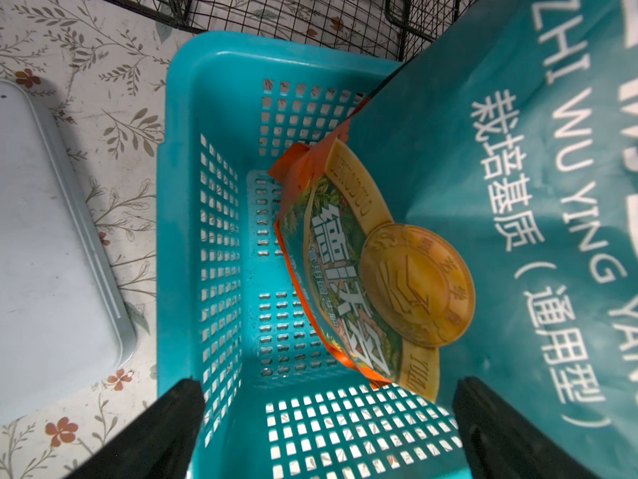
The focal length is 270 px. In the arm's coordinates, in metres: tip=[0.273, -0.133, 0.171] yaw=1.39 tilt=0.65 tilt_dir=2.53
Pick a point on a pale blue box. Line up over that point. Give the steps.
Pale blue box: at (16, 249)
Spot straight below the gripper: (272, 318)
Error right in the image ≈ -0.168 m
Error up in the image ≈ 0.054 m
Image right, in the arm's axes = (cos(yaw), sin(yaw)) = (cos(1.39), sin(1.39)) = (0.180, 0.984)
Image up, in the arm's axes = (-sin(yaw), cos(yaw)) = (-0.984, 0.180)
Move = error right · image right + error up · image up = -0.168 · (0.180, 0.984) + 0.054 · (-0.984, 0.180) = (-0.083, -0.156) m
Target = tip + move = (0.273, -0.133) + (-0.083, -0.156) = (0.190, -0.289) m
Length of the move = √((-0.083)² + (-0.156)²) = 0.177 m
Lined up before moving (within 0.02 m)? 0.177 ≥ 0.02, so no
